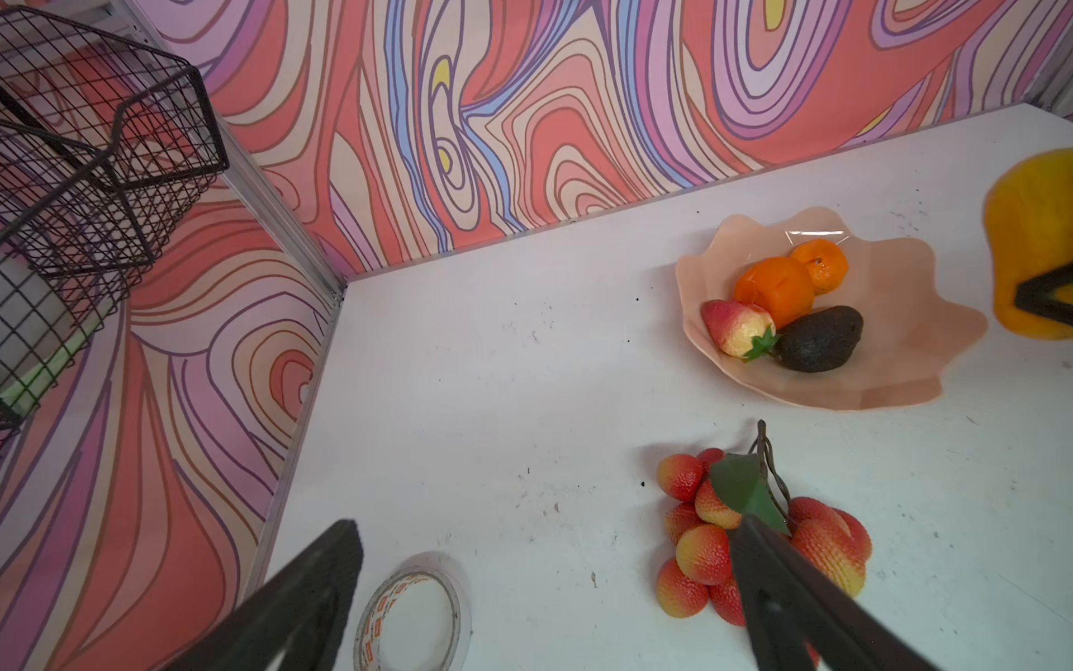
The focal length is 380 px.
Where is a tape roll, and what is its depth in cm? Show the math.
Pixel: (422, 571)
Edges: (364, 612), (469, 612)
Size in pixels = 469 - 364 = 105 px
Real size: about 9.3 cm
Distance from the camera = focal length * real size / size in pixels = 380 * 9.3 / 105 = 33.7 cm
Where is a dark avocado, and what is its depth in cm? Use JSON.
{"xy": [817, 341], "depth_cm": 35.4}
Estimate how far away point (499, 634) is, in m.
0.312
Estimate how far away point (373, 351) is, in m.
0.539
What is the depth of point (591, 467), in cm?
37.8
